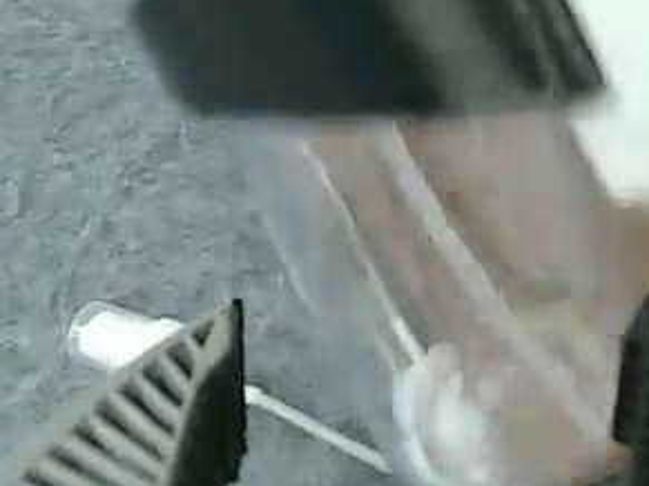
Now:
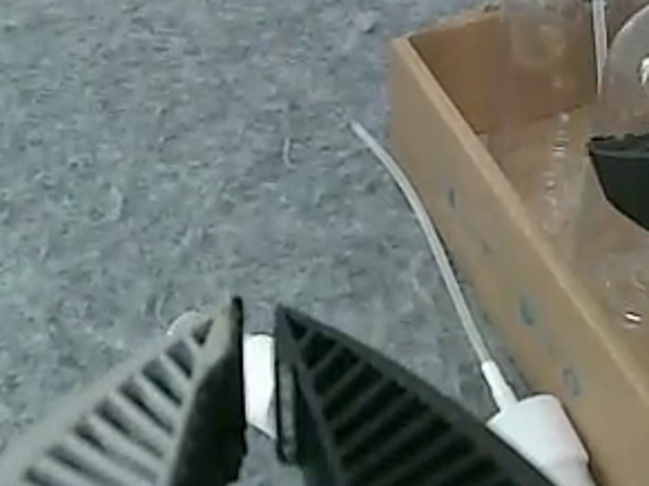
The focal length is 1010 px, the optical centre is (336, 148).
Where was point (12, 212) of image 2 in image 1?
out of view
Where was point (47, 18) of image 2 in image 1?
out of view
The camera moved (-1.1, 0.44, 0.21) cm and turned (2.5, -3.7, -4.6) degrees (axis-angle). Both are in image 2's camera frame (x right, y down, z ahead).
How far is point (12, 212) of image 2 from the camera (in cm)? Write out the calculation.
Match in image 1: out of view, so can't triangulate
Depth ≈ 27.2 cm
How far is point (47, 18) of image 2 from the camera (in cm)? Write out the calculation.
Match in image 1: out of view, so can't triangulate
Depth ≈ 33.7 cm
